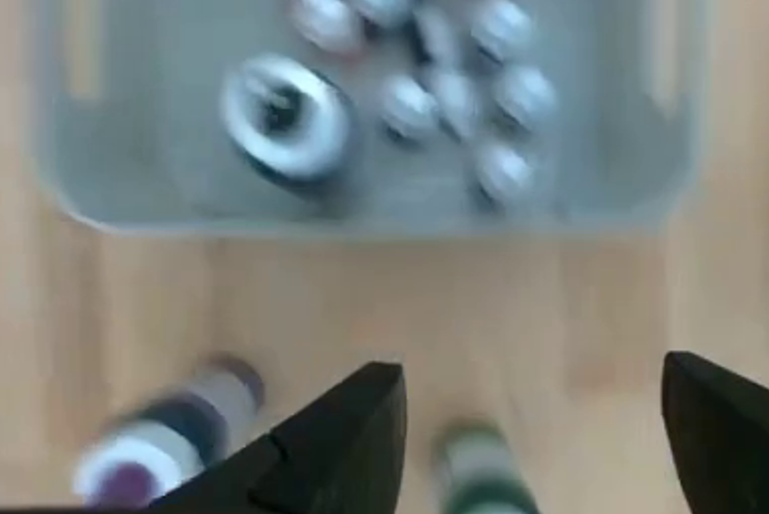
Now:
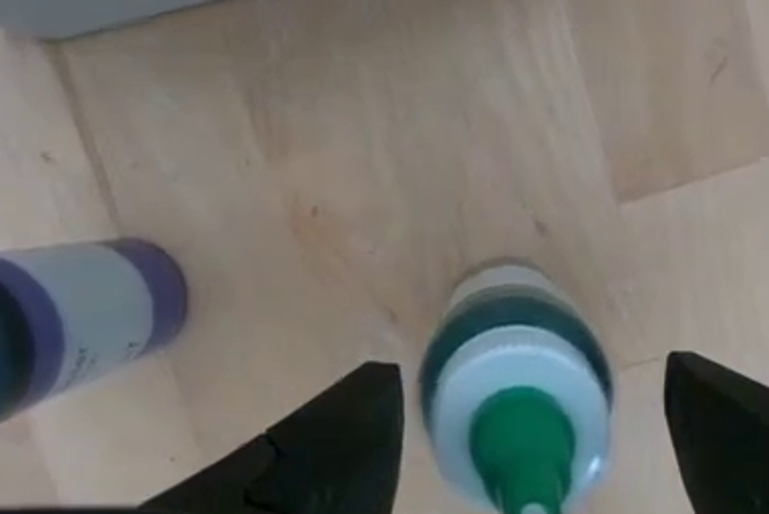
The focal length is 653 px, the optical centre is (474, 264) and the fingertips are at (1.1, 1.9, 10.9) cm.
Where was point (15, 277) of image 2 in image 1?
[202, 404]
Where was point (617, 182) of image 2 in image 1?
[568, 380]
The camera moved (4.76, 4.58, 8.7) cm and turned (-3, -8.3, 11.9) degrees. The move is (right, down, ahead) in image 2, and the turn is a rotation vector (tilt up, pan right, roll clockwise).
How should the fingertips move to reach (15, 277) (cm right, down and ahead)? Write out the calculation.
In image 1: (202, 404)
Lens distortion: small
With the camera's turn undone = (202, 404) rotated by (3, 8.3, -11.9) degrees = (338, 404)
Parallax in x = 338 - 15 = 323 px
Pixels from centre = 338 - 474 = -136 px
Depth = (focal length * move right - pixels from centre * move ahead) / parallax = (653 * 4.76 - (-136) * 8.7) / 323 = (3108.28 - (-1183.2)) / 323 = 4291.48 / 323 = 13.3 cm
Right of the camera ~ -9.5 cm
Down from the camera ~ 0.3 cm
From the fingertips = (right, down, depth) - fingertips = (-9.5, 0.3, 13.3) - (1.1, 1.9, 10.9) = (-10.6, -1.6, 2.4) cm
If I closed now, would that point be between the fingertips? no
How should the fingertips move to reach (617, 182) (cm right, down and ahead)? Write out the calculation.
In image 1: (568, 380)
Lens distortion: small
With the camera's turn undone = (568, 380) rotated by (3, 8.3, -11.9) degrees = (685, 316)
Parallax in y = 316 - 182 = 134 px
Pixels from centre = 316 - 264 = 52 px
Depth = (focal length * move down - pixels from centre * move ahead) / parallax = (653 * 4.58 - 52 * 8.7) / 134 = (2990.74 - 452.4) / 134 = 2538.34 / 134 = 18.9 cm
Right of the camera = (x - centre x) * depth / focal length = (617 - 474) * 18.9 / 653 = 4.1 cm
Down from the camera = (y - centre y) * depth / focal length = (182 - 264) * 18.9 / 653 = -2.4 cm
From the fingertips = (right, down, depth) - fingertips = (4.1, -2.4, 18.9) - (1.1, 1.9, 10.9) = (3.0, -4.3, 8.0) cm
If I closed now, would that point be between the fingertips? no
